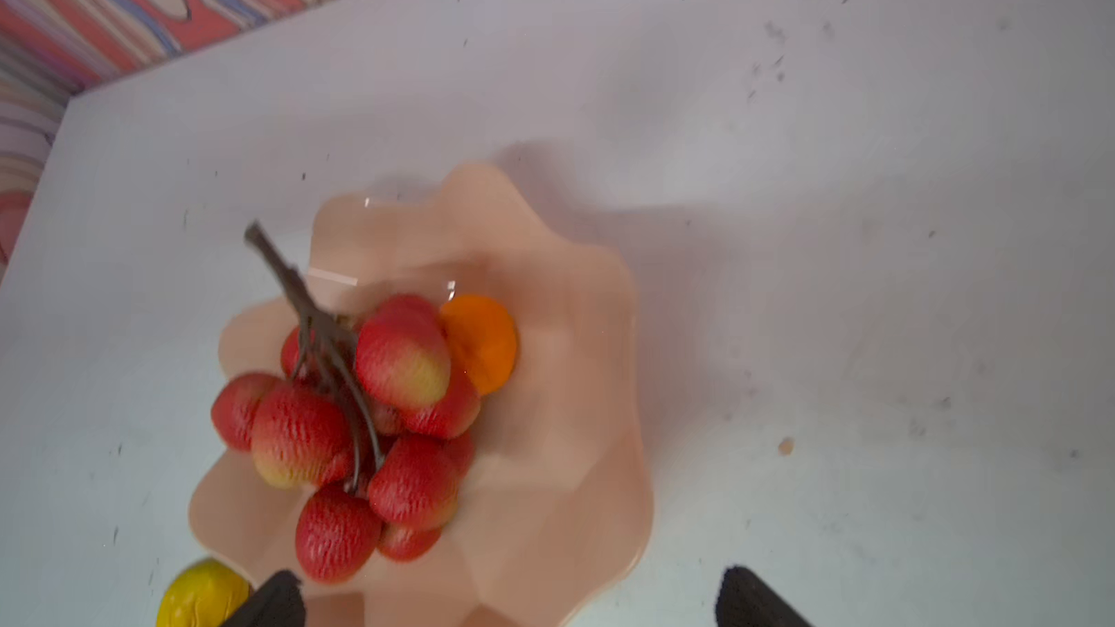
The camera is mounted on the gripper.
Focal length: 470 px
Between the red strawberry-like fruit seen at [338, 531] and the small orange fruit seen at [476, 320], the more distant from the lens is the small orange fruit.
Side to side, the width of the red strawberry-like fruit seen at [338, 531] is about 4 centimetres.
